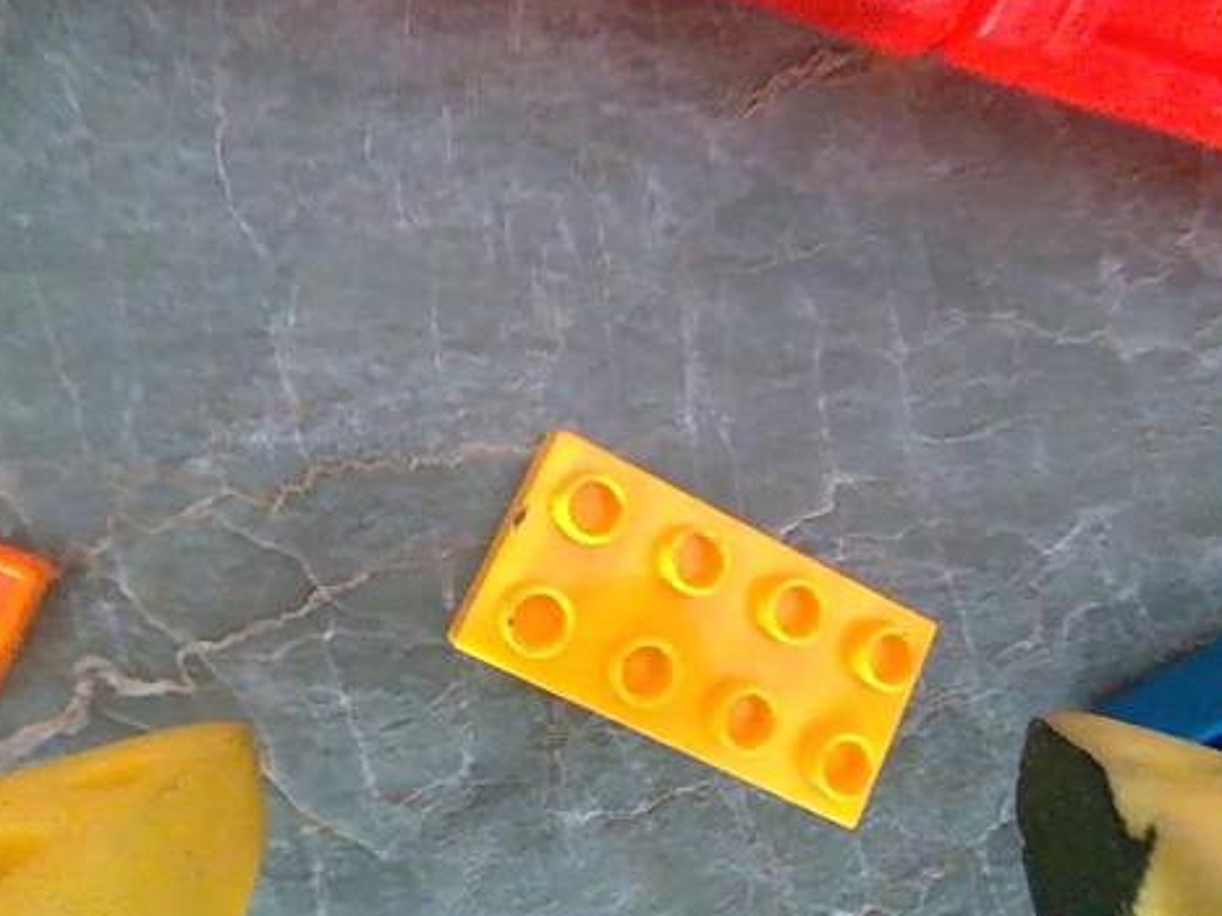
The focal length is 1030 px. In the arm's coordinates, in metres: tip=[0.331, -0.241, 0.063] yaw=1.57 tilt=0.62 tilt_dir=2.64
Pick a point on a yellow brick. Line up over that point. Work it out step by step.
Yellow brick: pixel (689, 626)
Spot straight below the gripper: (531, 688)
Offset right in the image ~ 0.023 m
Offset up in the image ~ 0.007 m
Image right, in the arm's axes = (cos(yaw), sin(yaw)) = (cos(1.57), sin(1.57)) = (0.001, 1.000)
Image up, in the arm's axes = (-sin(yaw), cos(yaw)) = (-1.000, 0.001)
Move = offset right * image right + offset up * image up = 0.023 * (0.001, 1.000) + 0.007 * (-1.000, 0.001) = (-0.007, 0.023) m
Target = tip + move = (0.331, -0.241) + (-0.007, 0.023) = (0.324, -0.218) m
Distance to move = sqrt((-0.007)**2 + 0.023**2) = 0.024 m
Lined up before the move (within 0.02 m)? 0.024 >= 0.02, so no
